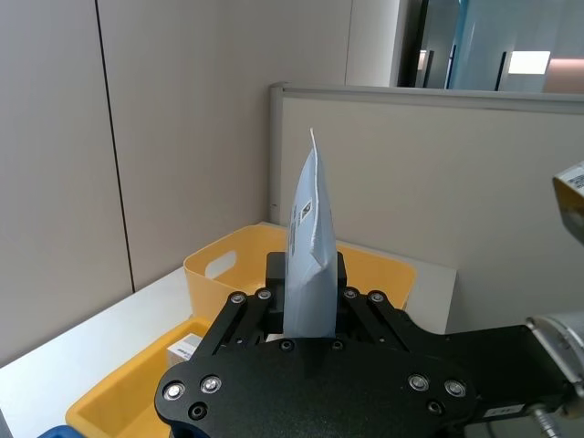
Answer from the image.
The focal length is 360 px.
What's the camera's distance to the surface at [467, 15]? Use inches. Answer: Looks like 92.9 inches.
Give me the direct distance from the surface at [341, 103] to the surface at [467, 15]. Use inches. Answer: Around 87.4 inches.
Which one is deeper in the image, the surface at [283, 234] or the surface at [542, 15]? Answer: The surface at [542, 15], by depth.
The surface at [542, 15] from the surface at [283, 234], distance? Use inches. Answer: Approximately 101.0 inches.
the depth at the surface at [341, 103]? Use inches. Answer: Roughly 29.9 inches from the viewpoint.
